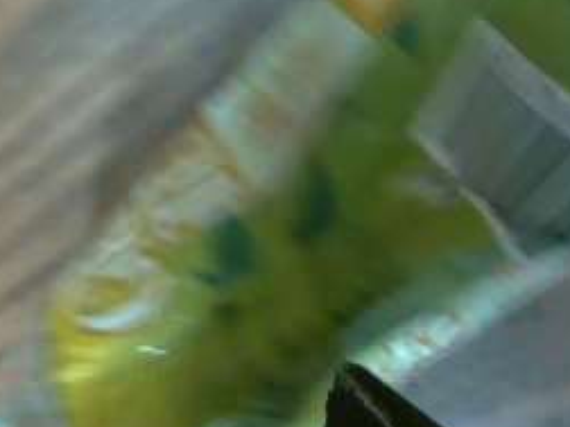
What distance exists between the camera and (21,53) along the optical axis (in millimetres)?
145

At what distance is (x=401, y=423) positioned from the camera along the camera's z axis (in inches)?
3.21

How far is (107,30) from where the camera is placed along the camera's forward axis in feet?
0.469

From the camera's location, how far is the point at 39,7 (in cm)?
14.3

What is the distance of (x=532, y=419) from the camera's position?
0.511 ft

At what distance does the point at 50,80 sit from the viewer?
0.146 metres

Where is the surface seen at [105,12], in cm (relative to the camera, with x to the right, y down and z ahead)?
(-3.6, -4.1, 14.2)

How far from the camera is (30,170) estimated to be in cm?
15.1

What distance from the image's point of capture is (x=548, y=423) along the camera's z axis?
0.156 metres

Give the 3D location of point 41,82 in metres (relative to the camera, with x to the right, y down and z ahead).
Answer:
(-0.051, -0.027, 0.147)

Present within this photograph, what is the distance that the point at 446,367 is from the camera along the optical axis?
0.507ft
